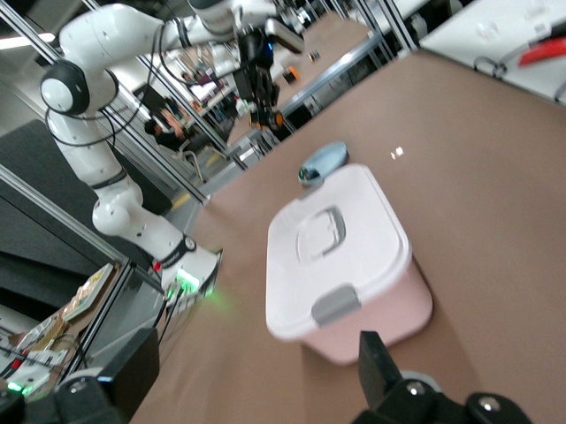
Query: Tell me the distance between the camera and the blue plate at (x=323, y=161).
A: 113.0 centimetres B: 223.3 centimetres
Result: A: 113.0 centimetres
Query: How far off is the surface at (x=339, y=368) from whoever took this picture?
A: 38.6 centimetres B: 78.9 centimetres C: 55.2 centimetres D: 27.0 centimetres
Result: C: 55.2 centimetres
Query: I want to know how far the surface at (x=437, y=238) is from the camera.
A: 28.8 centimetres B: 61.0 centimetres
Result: B: 61.0 centimetres
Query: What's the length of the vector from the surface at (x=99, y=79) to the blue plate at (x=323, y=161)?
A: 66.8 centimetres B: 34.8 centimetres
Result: A: 66.8 centimetres
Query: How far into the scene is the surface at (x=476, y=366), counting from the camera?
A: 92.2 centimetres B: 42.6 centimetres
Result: B: 42.6 centimetres
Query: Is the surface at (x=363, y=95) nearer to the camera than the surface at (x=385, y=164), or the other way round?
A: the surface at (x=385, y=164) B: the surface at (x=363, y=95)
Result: A: the surface at (x=385, y=164)
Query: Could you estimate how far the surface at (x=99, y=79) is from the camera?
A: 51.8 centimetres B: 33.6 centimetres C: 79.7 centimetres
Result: C: 79.7 centimetres
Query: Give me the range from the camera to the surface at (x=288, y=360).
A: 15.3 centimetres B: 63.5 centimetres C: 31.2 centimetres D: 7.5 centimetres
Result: B: 63.5 centimetres
